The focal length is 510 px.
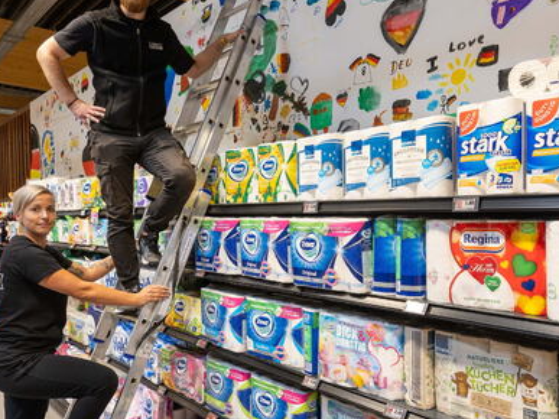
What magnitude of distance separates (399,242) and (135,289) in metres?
1.61

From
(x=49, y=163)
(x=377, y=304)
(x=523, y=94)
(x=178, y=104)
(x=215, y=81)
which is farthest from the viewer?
(x=49, y=163)

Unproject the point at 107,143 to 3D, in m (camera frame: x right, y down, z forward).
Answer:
(-0.91, -0.34, 2.86)

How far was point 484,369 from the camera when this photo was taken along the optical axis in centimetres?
160

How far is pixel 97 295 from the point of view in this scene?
2370 millimetres

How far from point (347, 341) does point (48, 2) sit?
4917 millimetres

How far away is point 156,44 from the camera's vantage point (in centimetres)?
288

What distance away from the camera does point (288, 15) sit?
3.29 m

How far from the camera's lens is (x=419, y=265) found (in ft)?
5.82

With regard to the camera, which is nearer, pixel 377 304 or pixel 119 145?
pixel 377 304

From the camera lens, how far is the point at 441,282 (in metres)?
1.68

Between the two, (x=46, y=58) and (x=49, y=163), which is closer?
(x=46, y=58)

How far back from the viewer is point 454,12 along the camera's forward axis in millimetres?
2289

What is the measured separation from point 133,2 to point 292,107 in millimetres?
1022

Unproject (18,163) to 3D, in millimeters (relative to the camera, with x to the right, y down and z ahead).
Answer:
(-4955, -833, 10335)

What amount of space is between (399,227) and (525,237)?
46 centimetres

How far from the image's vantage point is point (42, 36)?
22.5ft

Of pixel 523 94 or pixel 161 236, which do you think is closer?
pixel 523 94

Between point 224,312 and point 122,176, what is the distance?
3.07ft

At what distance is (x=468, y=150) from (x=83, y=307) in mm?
3791

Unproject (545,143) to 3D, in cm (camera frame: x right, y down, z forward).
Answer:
(75, -18, 138)

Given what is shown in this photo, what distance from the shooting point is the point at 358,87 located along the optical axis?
2757mm

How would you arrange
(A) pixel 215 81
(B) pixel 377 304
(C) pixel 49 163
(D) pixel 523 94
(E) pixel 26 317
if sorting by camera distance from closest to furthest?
(D) pixel 523 94 → (B) pixel 377 304 → (E) pixel 26 317 → (A) pixel 215 81 → (C) pixel 49 163
